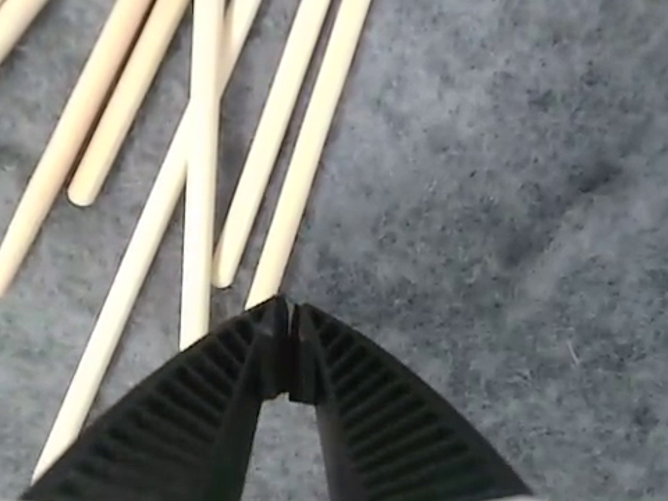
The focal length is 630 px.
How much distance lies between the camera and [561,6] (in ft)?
0.441

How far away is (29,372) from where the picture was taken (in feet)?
0.462

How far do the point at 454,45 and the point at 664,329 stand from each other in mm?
82

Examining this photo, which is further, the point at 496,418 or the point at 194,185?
the point at 496,418

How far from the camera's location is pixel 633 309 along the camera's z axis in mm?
147

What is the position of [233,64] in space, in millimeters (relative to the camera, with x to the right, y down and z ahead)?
(-21, -39, 130)

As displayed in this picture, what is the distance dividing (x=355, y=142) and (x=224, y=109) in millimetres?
29

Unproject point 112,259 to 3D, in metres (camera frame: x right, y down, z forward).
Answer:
(-0.048, 0.002, 0.138)

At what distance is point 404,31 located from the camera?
13.3 centimetres

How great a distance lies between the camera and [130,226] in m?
0.137

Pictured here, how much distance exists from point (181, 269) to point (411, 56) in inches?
2.70

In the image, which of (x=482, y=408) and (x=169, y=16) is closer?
(x=169, y=16)

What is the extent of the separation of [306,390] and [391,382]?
0.015 meters

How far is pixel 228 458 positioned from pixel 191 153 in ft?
0.204

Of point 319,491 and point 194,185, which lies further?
point 319,491

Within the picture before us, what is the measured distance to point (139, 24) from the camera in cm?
12.9

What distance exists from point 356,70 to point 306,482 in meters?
0.094

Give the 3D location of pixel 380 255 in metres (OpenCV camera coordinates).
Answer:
(0.011, 0.001, 0.142)

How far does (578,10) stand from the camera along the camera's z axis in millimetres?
135

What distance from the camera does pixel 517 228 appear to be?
0.142 m

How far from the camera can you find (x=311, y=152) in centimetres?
13.4
